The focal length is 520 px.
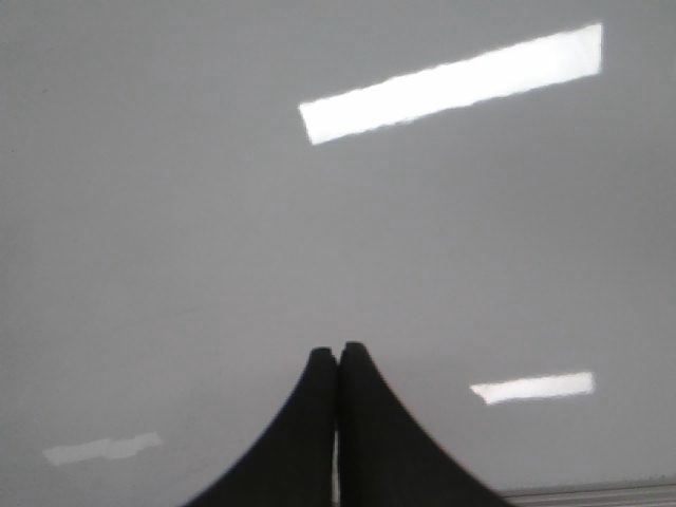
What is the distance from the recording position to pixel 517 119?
0.24 meters

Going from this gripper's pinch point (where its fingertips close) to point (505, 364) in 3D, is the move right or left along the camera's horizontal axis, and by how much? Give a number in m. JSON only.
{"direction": "right", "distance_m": 0.069}

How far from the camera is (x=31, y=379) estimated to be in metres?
0.27

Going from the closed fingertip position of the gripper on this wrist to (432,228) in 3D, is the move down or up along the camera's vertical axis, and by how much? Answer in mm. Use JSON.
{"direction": "up", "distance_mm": 38}

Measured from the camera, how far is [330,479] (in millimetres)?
68

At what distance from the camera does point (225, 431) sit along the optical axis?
0.781 feet

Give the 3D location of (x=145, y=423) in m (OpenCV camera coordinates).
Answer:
(-0.093, 0.086, 0.247)

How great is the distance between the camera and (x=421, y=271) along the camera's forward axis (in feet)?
0.78

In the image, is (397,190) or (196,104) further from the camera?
(196,104)

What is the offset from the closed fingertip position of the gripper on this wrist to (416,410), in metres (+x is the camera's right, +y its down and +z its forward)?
(0.032, 0.041, 0.107)

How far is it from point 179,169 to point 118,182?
3.5cm

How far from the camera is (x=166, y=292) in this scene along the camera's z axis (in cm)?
26.1

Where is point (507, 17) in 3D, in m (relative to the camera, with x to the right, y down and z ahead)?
(0.080, -0.109, 0.254)

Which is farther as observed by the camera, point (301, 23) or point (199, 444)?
point (301, 23)

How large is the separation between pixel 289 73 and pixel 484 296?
0.493 feet

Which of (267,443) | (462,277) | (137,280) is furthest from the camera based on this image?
(137,280)

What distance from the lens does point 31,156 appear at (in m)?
0.30

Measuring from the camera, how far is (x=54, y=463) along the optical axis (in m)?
0.25

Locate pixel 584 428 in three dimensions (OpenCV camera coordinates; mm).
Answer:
(98, 75, 211)

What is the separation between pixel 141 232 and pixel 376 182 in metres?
0.13

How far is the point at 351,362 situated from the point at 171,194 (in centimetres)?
19.9

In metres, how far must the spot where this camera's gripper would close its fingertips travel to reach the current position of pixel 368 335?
0.12

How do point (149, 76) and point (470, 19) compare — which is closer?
point (470, 19)

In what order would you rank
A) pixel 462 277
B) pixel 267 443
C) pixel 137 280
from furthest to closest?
pixel 137 280
pixel 462 277
pixel 267 443

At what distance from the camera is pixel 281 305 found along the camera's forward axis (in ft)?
0.81

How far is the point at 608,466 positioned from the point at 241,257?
0.18 m

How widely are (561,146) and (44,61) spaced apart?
29.2 centimetres
